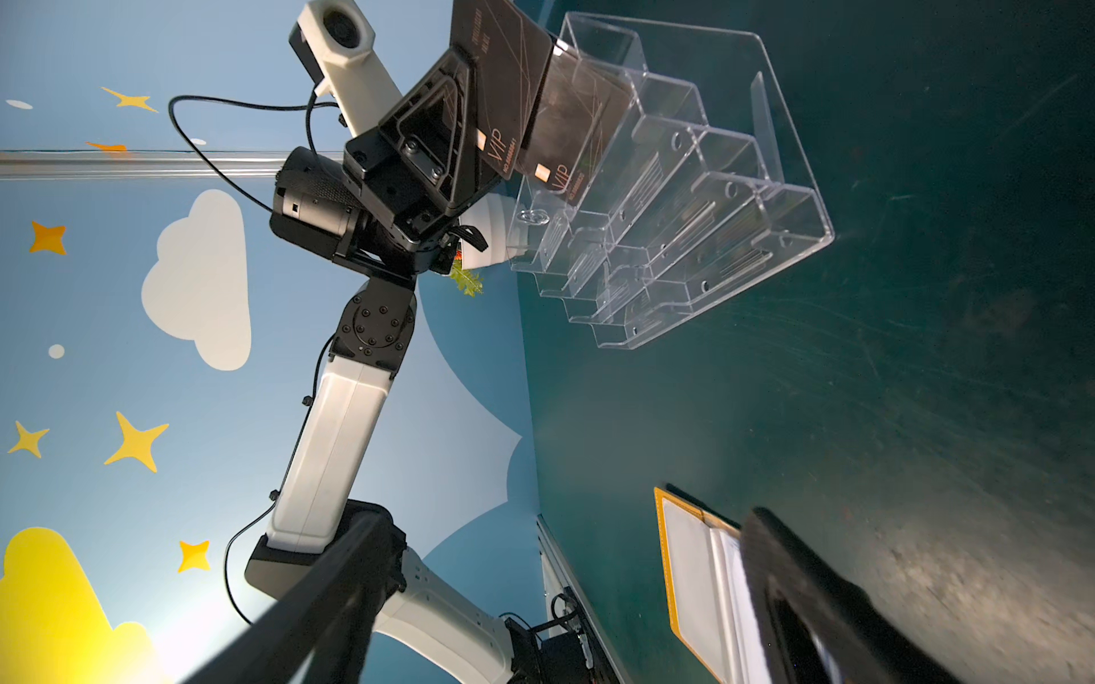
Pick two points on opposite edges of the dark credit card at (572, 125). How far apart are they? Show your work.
Real span ≈ 4.0 cm
Opposite edges: (538, 108), (607, 143)
Span in pixels = √((607 - 538)² + (143 - 108)²) = 77 px
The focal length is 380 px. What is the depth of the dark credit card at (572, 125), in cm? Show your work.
Distance from the camera = focal length × real span / span in pixels = 380 × 4.0 / 77 = 19.7 cm
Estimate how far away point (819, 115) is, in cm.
16.1
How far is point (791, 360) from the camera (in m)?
0.18
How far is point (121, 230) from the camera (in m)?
0.67
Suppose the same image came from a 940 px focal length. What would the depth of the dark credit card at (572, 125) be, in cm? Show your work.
Distance from the camera = focal length × real span / span in pixels = 940 × 4.0 / 77 = 48.8 cm
